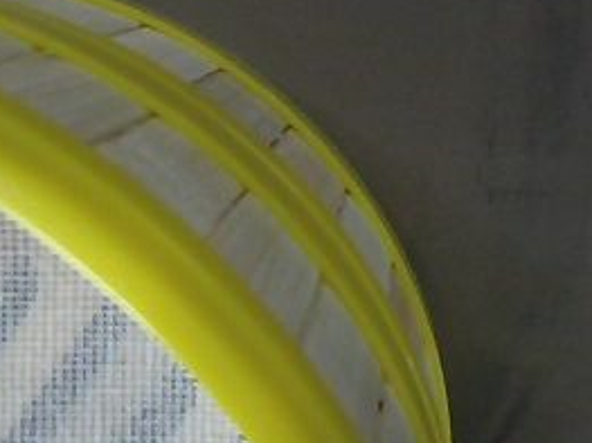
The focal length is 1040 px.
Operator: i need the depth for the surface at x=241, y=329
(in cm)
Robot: Close to 10.7 centimeters.
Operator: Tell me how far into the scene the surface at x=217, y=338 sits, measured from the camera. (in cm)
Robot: Roughly 10.5 centimeters.
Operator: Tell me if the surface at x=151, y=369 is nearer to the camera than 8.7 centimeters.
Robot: No.
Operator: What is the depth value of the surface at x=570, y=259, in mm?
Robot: The surface at x=570, y=259 sits about 227 millimeters away.
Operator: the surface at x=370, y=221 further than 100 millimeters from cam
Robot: Yes.
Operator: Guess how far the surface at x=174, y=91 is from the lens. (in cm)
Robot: Roughly 16.7 centimeters from the viewpoint.
